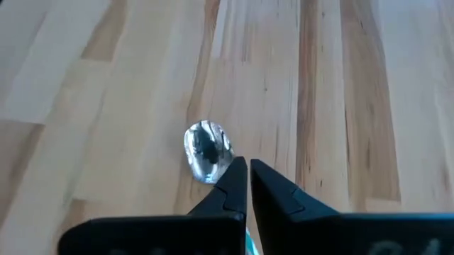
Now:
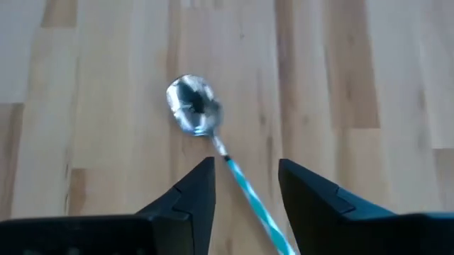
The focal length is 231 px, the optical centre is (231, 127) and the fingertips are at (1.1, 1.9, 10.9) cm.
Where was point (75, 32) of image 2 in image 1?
[109, 67]
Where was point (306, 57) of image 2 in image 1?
[326, 120]
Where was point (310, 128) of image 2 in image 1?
[325, 192]
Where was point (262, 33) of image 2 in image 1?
[285, 91]
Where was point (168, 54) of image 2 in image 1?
[191, 99]
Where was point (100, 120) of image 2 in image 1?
[112, 152]
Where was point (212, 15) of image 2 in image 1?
[239, 67]
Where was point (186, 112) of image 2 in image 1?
[200, 158]
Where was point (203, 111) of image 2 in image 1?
[217, 160]
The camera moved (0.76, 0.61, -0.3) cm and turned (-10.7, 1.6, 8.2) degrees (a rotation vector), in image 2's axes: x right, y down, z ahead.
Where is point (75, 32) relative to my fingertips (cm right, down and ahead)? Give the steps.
Match in image 1: (109, 67)
Lens distortion: small
Without the rotation = (109, 67) rotated by (10.7, -1.6, -8.2) degrees = (81, 37)
Shift in x = 81 - 75 = 6 px, too small to triangulate
Depth ≈ 20.4 cm
Right of the camera ≈ -14.0 cm
Down from the camera ≈ -8.5 cm
Offset = (right, down, depth) - fingertips = (-14.0, -8.5, 20.4) - (1.1, 1.9, 10.9) = (-15.1, -10.4, 9.5) cm
Is that point where the fingertips would close? no
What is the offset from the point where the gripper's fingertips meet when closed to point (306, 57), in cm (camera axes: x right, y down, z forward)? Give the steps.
Match in image 1: (326, 120)
Lens distortion: small
Without the rotation = (326, 120) rotated by (10.7, -1.6, -8.2) degrees = (316, 63)
Shift in x = 316 - 306 = 10 px
Pixels from centre = 316 - 231 = 85 px
Depth = (focal length * move right - pixels from centre * move ahead) / shift = (231 * 0.76 - 85 * (-0.3)) / 10 = (175.56 - (-25.5)) / 10 = 201.06 / 10 = 20.1 cm
Right of the camera = (x - centre x) * depth / focal length = (306 - 231) * 20.1 / 231 = 6.5 cm
Down from the camera = (y - centre y) * depth / focal length = (57 - 127) * 20.1 / 231 = -6.1 cm
Offset = (right, down, depth) - fingertips = (6.5, -6.1, 20.1) - (1.1, 1.9, 10.9) = (5.4, -8.0, 9.2) cm
Is that point where the fingertips would close? no
